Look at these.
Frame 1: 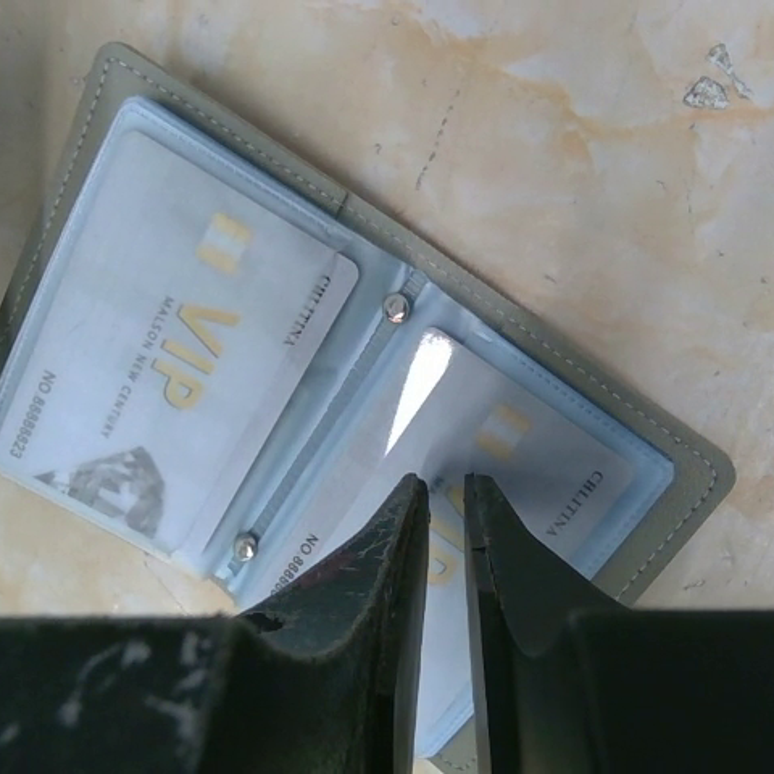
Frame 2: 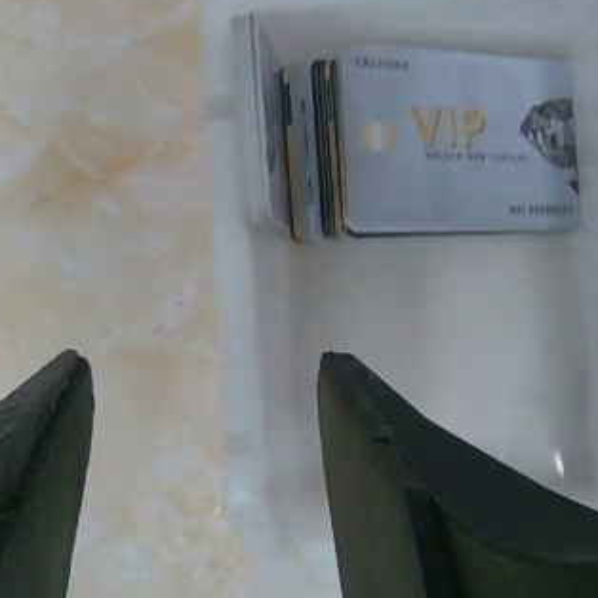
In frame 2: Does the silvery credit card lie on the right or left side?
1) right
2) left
1)
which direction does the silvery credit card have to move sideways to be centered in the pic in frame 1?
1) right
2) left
1)
